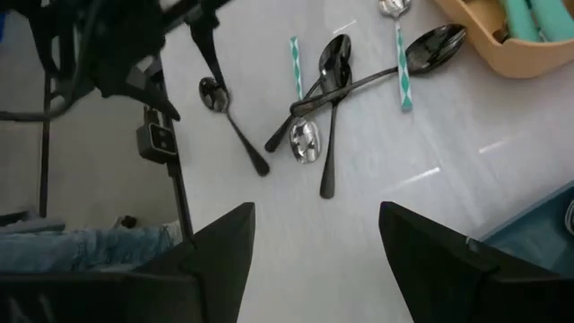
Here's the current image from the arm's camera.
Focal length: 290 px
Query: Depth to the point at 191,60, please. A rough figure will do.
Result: 46 centimeters
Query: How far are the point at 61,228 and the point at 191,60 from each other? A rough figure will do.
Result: 105 centimeters
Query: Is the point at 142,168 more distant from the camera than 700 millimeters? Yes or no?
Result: yes
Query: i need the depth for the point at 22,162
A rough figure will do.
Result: 204 centimeters
